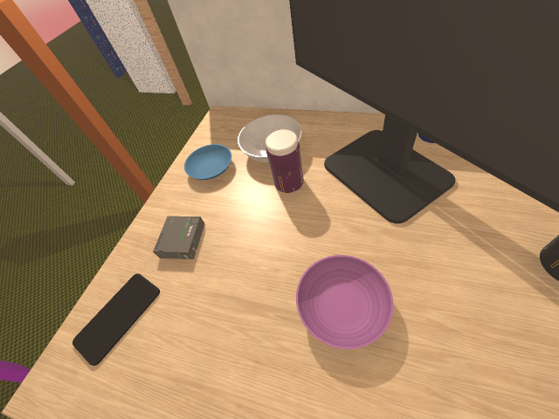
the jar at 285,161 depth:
20.8 inches
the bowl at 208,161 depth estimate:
27.5 inches
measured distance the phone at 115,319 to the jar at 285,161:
15.7 inches
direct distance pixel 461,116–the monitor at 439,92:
1.8 inches
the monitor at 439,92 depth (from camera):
15.6 inches
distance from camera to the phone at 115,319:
19.2 inches
